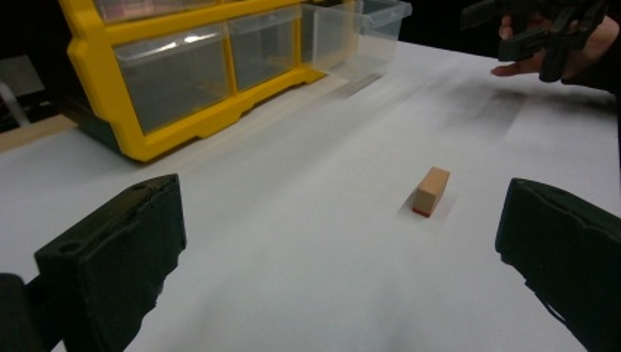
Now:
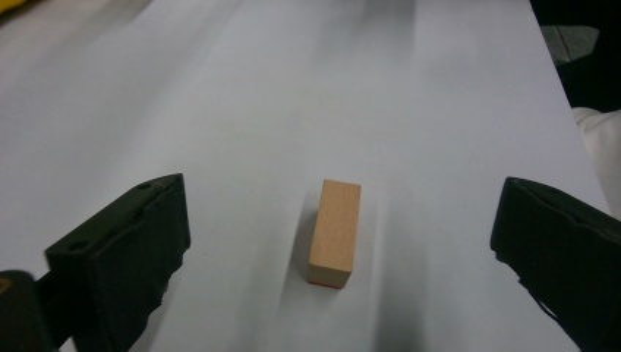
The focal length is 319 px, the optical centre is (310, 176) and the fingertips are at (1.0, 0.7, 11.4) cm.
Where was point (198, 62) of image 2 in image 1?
[376, 120]
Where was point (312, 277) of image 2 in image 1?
[416, 204]
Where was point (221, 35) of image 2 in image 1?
[391, 111]
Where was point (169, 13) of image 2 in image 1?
[365, 98]
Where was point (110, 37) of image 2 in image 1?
[333, 104]
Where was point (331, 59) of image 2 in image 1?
[450, 130]
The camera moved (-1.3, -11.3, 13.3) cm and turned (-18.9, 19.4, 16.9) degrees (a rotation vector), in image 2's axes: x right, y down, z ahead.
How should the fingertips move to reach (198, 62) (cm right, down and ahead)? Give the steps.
Same point in image 1: (376, 120)
Lens distortion: small
With the camera's turn undone = (376, 120) rotated by (18.9, -19.4, -16.9) degrees = (230, -2)
Parallax in y = -2 - 62 = -64 px
Pixels from centre = -2 - 176 = -178 px
Depth = (focal length * move down - pixels from centre * move ahead) / parallax = (319 * (-11.3) - (-178) * 13.3) / (-64) = (-3604.7 - (-2367.4)) / (-64) = -1237.3 / (-64) = 19.3 cm
Right of the camera = (x - centre x) * depth / focal length = (198 - 310) * 19.3 / 319 = -6.8 cm
Down from the camera = (y - centre y) * depth / focal length = (62 - 176) * 19.3 / 319 = -6.9 cm
Offset = (right, down, depth) - fingertips = (-6.8, -6.9, 19.3) - (1.0, 0.7, 11.4) = (-7.8, -7.6, 7.9) cm
Between the fingers? no
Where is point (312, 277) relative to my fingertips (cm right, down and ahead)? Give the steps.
Same point in image 1: (416, 204)
Lens distortion: small
With the camera's turn undone = (416, 204) rotated by (18.9, -19.4, -16.9) degrees = (294, 83)
Parallax in y = 83 - 277 = -194 px
Pixels from centre = 83 - 176 = -93 px
Depth = (focal length * move down - pixels from centre * move ahead) / parallax = (319 * (-11.3) - (-93) * 13.3) / (-194) = (-3604.7 - (-1236.9)) / (-194) = -2367.8 / (-194) = 12.2 cm
Right of the camera = (x - centre x) * depth / focal length = (312 - 310) * 12.2 / 319 = 0.1 cm
Down from the camera = (y - centre y) * depth / focal length = (277 - 176) * 12.2 / 319 = 3.9 cm
Offset = (right, down, depth) - fingertips = (0.1, 3.9, 12.2) - (1.0, 0.7, 11.4) = (-0.9, 3.2, 0.8) cm
Between the fingers? no
